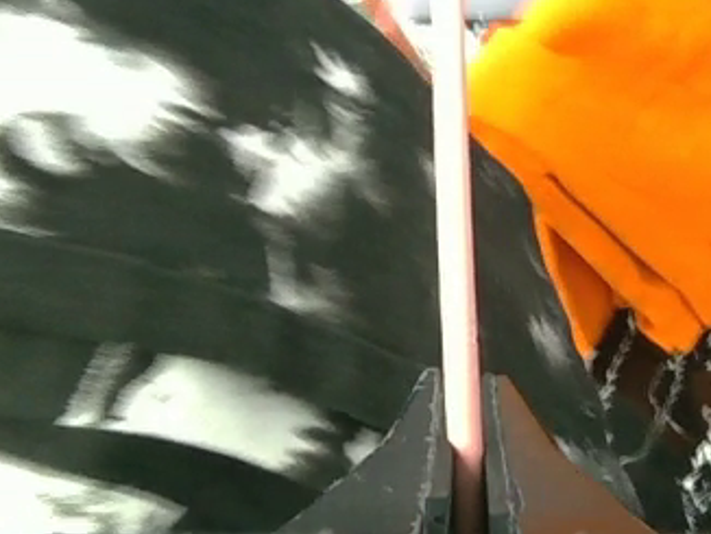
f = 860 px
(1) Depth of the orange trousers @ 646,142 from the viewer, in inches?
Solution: 19.4 inches, roughly.
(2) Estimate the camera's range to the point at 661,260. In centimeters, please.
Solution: I'd estimate 51.9 centimeters.
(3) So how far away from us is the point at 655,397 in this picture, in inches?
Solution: I'd say 22.8 inches.
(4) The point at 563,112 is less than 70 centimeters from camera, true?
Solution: Yes.
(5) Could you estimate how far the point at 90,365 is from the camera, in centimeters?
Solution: 15.3 centimeters or so.
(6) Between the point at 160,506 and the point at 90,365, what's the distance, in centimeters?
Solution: Around 2.7 centimeters, point to point.
